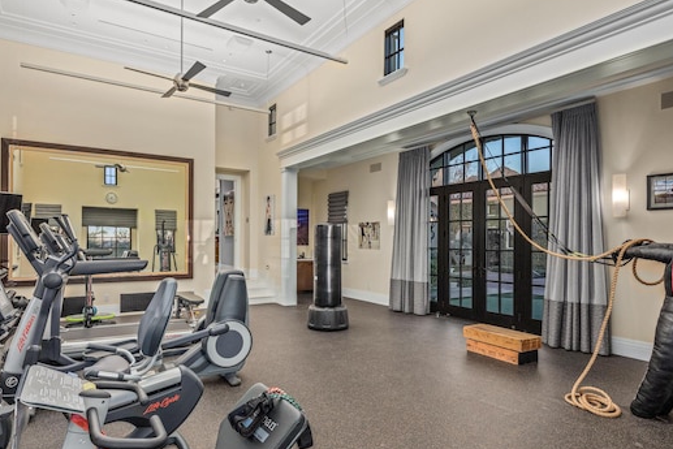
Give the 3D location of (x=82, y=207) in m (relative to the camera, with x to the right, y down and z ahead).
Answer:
(-4.39, -0.29, 7.05)

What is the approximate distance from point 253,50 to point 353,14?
7.07 ft

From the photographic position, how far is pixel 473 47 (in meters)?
4.81

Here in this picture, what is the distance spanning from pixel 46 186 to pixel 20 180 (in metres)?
0.36

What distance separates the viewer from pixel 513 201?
21.6 feet

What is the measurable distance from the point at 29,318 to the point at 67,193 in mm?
6030

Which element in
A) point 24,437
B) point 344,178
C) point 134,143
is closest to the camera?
point 24,437

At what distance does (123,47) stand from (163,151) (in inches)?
73.0

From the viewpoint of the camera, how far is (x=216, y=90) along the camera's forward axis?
6.40 m

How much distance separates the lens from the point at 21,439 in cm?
270

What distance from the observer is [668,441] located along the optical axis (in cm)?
293

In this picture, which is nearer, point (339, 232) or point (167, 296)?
point (167, 296)

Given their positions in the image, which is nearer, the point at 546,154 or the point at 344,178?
the point at 546,154

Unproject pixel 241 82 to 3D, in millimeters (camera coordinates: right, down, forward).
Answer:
(-2025, -2991, 8904)

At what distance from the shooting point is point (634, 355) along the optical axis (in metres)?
4.96

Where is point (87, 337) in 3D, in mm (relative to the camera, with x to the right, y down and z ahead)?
(-3033, 1382, 4911)

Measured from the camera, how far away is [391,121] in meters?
5.86

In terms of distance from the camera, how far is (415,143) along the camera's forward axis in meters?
7.80

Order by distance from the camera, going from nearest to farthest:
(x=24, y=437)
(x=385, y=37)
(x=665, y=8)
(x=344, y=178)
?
(x=24, y=437), (x=665, y=8), (x=385, y=37), (x=344, y=178)

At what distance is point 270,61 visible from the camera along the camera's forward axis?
26.5ft

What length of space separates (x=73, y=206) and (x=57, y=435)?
17.1 ft

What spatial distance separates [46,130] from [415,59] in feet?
19.8
